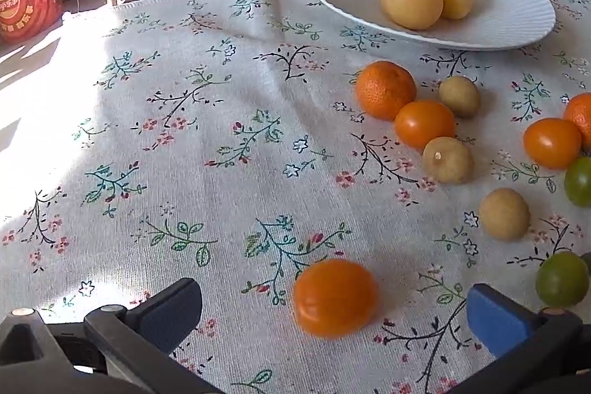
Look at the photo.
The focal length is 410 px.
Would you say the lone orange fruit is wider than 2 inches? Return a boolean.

False

